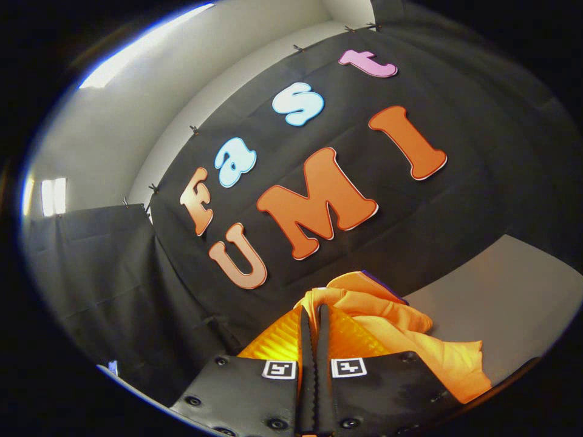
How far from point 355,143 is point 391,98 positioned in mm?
293

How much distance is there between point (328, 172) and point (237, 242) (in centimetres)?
54.5

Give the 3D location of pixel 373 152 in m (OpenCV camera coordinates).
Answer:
(0.289, -0.277, 0.639)

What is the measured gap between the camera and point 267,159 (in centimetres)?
82.7

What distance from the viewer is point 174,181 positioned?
115.5 cm

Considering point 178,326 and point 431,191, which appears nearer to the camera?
point 431,191

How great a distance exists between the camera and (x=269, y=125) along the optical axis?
823 millimetres

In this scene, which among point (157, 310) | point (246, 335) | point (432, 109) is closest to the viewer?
point (432, 109)

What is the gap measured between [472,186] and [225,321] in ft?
4.580

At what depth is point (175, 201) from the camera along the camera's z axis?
1.141 metres

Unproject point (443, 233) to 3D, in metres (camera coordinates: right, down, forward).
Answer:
(0.534, 0.056, 0.557)

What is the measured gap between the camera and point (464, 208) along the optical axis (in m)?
0.513

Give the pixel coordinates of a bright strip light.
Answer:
(136, 47)

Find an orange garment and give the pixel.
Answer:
[400,331]

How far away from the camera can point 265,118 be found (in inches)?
32.84

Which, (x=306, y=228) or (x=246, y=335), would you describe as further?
(x=246, y=335)

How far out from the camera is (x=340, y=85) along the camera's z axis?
665mm

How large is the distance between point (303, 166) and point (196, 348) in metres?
1.173

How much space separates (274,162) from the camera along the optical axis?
81.0 centimetres
